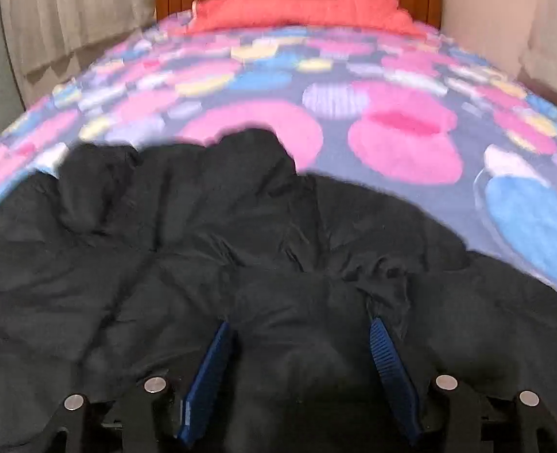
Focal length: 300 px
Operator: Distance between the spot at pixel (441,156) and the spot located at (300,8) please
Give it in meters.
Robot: 0.94 m.
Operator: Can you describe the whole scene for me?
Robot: A crumpled black cloth lies across a grey-blue surface covered in pink, yellow, white and light blue spots. Something bright orange-red sits at the far edge, and two dark blue gripper fingers reach in from the bottom of the view.
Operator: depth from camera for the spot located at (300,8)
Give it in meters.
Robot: 0.86 m.
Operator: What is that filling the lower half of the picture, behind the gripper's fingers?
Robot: It is a rumpled piece of black fabric, possibly a garment.
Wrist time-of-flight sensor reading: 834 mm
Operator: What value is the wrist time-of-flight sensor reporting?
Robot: It reads 834 mm.
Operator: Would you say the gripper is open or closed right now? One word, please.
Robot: Open
